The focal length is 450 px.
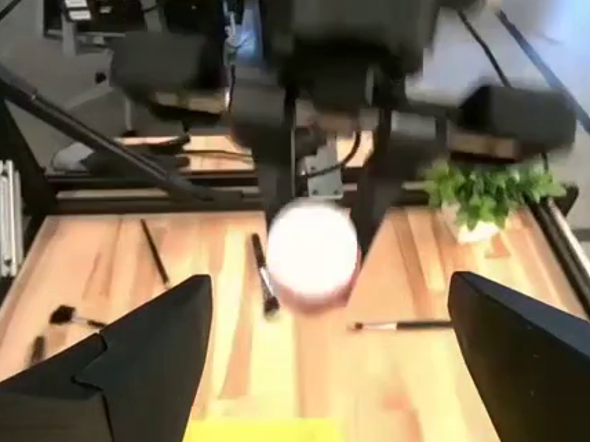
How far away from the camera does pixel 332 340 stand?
1.720 ft

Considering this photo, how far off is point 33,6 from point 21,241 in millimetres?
2995

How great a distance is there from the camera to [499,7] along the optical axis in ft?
11.003

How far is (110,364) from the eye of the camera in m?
0.064

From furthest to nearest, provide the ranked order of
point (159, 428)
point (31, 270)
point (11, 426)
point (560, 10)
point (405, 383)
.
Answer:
point (560, 10), point (31, 270), point (405, 383), point (159, 428), point (11, 426)

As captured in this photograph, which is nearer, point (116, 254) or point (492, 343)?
point (492, 343)

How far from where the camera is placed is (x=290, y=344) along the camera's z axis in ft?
1.714

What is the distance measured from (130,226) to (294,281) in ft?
1.901

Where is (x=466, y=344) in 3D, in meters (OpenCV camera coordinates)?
(0.041, 0.030, 0.107)

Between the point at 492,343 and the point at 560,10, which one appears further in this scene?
the point at 560,10

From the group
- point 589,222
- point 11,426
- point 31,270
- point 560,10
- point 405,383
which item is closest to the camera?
point 11,426

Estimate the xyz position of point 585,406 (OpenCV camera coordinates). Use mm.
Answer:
(45, 29, 69)

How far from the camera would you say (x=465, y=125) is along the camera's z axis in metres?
0.194

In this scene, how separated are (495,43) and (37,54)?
9.135 ft

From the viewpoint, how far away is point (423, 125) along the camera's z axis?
0.607 ft

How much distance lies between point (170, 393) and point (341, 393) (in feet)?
1.428

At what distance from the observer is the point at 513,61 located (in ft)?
9.128

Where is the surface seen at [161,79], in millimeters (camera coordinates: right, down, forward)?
(-51, -55, 173)

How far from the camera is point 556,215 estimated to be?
640 mm

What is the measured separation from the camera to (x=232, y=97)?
0.596 ft

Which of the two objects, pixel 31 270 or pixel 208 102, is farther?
pixel 31 270

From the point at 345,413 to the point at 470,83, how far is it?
8.352 feet

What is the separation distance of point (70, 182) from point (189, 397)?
691 millimetres
